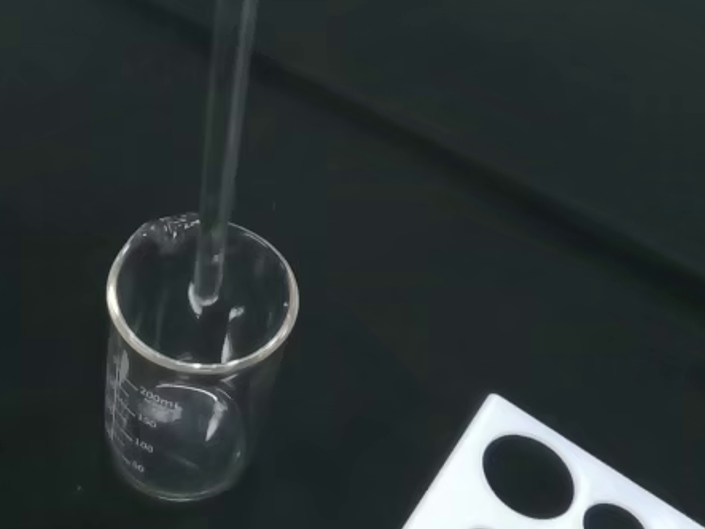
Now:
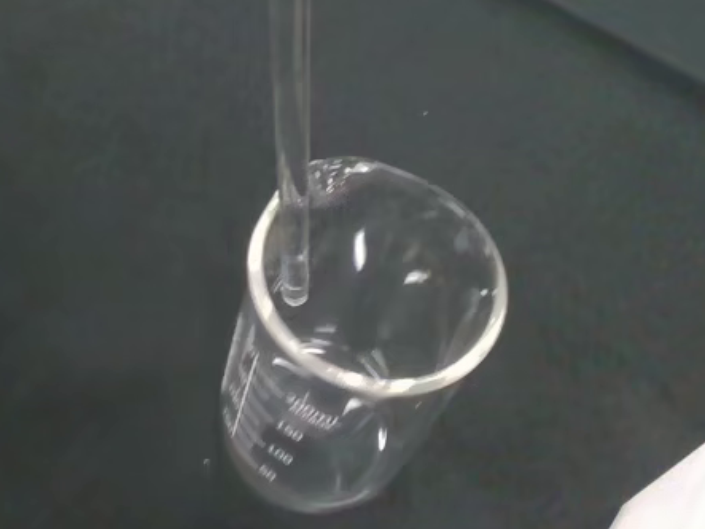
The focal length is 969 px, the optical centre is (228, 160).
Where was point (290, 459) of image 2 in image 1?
[152, 449]
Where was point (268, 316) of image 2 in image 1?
[118, 325]
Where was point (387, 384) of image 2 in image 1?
[205, 365]
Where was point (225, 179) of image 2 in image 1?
[109, 252]
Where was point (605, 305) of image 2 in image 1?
[414, 329]
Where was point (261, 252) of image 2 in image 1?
[115, 281]
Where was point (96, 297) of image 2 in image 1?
[3, 350]
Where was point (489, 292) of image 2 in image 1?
[281, 299]
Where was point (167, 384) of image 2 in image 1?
[62, 413]
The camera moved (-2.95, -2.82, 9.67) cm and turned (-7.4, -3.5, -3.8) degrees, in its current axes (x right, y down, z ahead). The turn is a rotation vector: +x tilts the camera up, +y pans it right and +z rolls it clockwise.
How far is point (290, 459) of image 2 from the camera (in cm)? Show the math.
In image 1: (152, 449)
Lens distortion: small
Corrected for the turn = (152, 449) rotated by (7.4, 3.5, 3.8) degrees = (198, 313)
Shift in y = 313 - 459 = -146 px
Pixels from centre = 313 - 160 = 153 px
Depth = (focal length · move down - pixels from centre · move ahead) / shift = (969 · (-2.82) - 153 · 9.67) / (-146) = (-2732.58 - 1479.51) / (-146) = -4212.09 / (-146) = 28.8 cm
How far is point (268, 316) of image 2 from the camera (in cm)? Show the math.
In image 1: (118, 325)
Lens distortion: small
Corrected for the turn = (118, 325) rotated by (7.4, 3.5, 3.8) degrees = (172, 192)
Shift in y = 192 - 316 = -124 px
Pixels from centre = 192 - 160 = 32 px
Depth = (focal length · move down - pixels from centre · move ahead) / shift = (969 · (-2.82) - 32 · 9.67) / (-124) = (-2732.58 - 309.44) / (-124) = -3042.02 / (-124) = 24.5 cm
